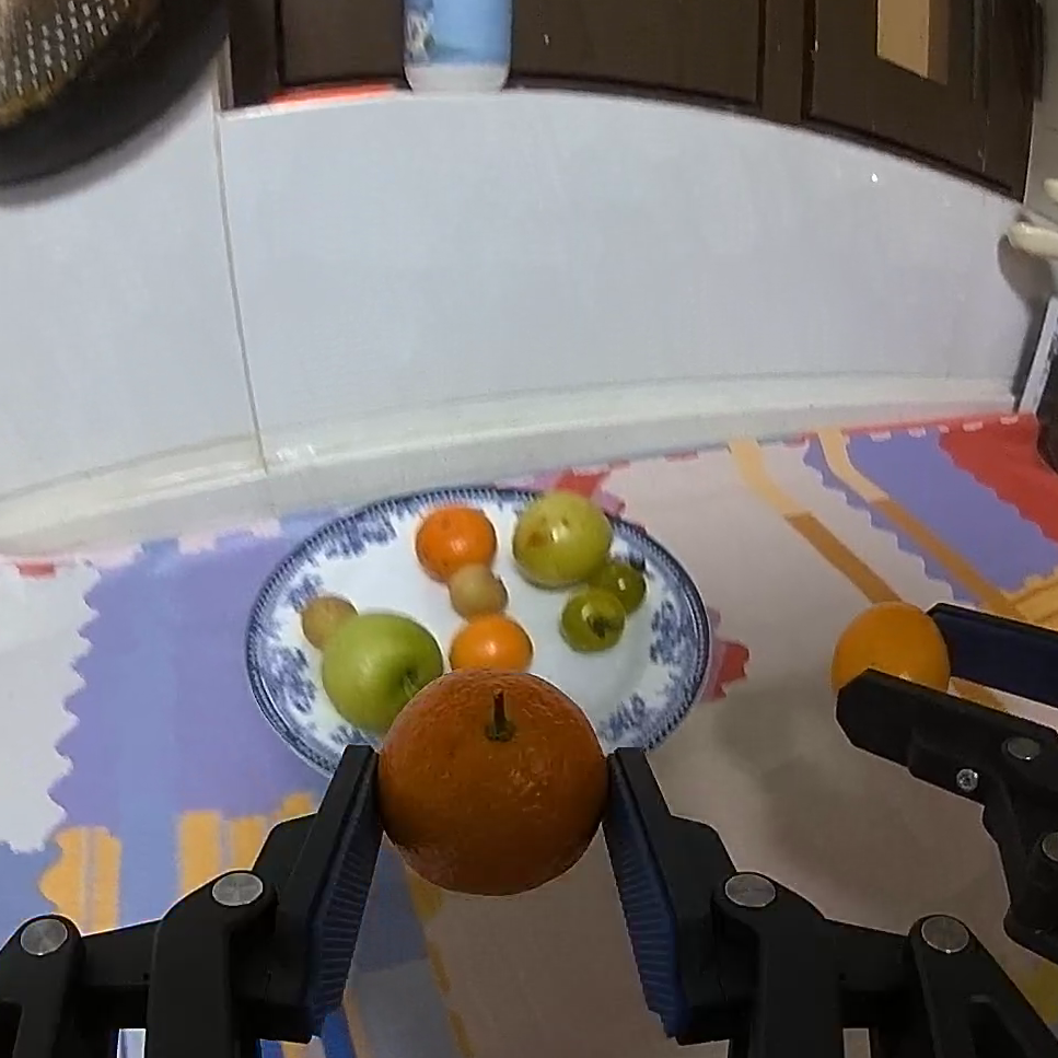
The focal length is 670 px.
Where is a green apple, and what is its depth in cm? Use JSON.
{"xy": [381, 666], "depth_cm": 25.1}
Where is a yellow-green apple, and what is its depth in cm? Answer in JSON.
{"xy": [561, 538], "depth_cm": 31.9}
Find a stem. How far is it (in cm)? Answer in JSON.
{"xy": [500, 725], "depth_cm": 9.9}
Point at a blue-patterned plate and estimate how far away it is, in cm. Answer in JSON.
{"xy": [280, 604], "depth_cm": 32.4}
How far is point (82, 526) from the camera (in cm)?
34.4
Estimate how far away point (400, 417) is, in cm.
38.7
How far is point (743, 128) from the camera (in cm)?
32.1
